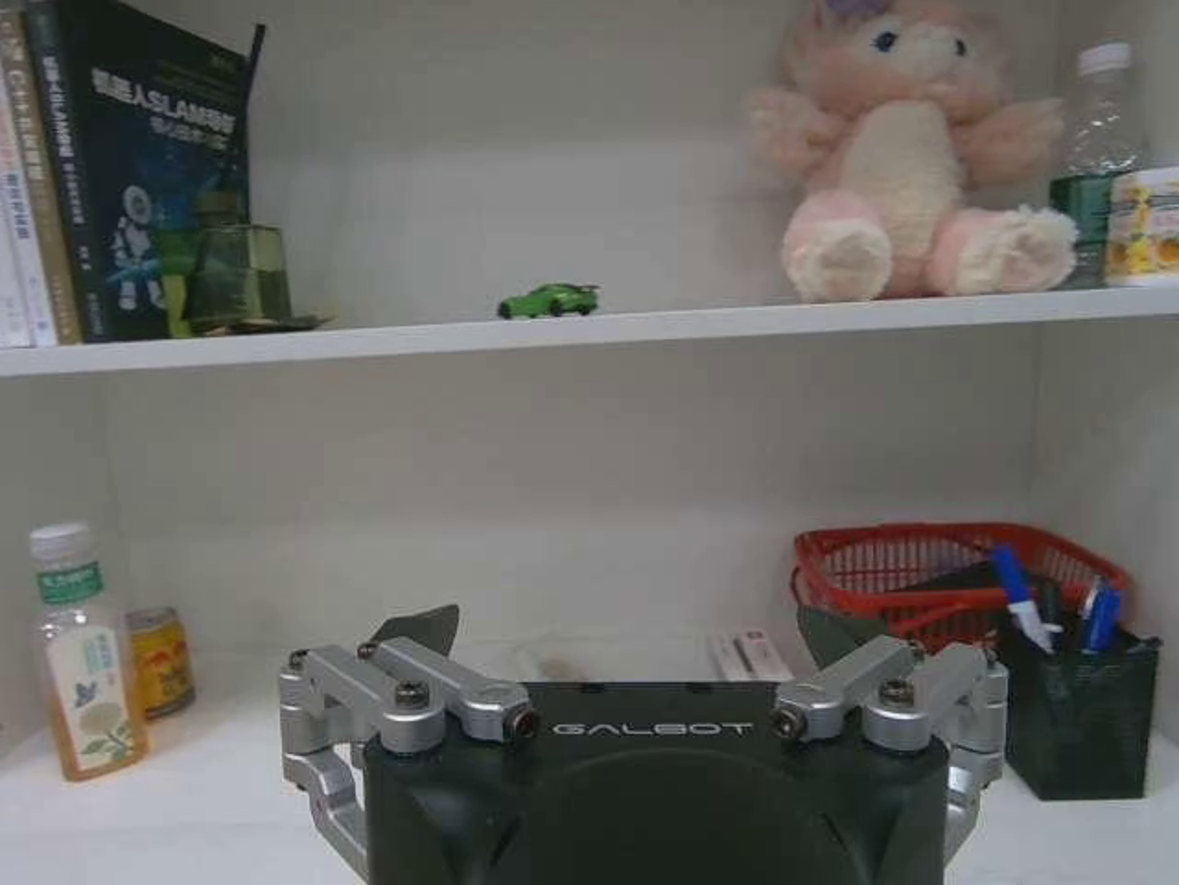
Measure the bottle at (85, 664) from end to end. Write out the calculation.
Real span ≈ 20.5 cm
Endpoints: (57, 526), (107, 772)
Span in the image = √((107 − 57)² + (772 − 526)²) = 251 px
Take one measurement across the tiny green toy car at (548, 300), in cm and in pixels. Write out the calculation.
Real span ≈ 7.8 cm
Endpoints: (499, 304), (598, 297)
Span in the image = √((598 − 499)² + (304 − 297)²) = 99 px
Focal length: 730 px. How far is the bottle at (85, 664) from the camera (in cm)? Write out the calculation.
Distance = focal length × real span ÷ span in the image = 730 × 20.5 ÷ 251 = 59.6 cm
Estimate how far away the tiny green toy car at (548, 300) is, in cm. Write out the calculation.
Distance = focal length × real span ÷ span in the image = 730 × 7.8 ÷ 99 = 57.5 cm
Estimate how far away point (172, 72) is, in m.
0.60
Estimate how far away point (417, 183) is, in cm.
70.0
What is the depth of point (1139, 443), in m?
0.58
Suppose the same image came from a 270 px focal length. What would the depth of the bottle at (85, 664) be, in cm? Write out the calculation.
Distance = focal length × real span ÷ span in the image = 270 × 20.5 ÷ 251 = 22.1 cm
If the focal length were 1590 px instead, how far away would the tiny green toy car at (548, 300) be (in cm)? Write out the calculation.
Distance = focal length × real span ÷ span in the image = 1590 × 7.8 ÷ 99 = 125.3 cm
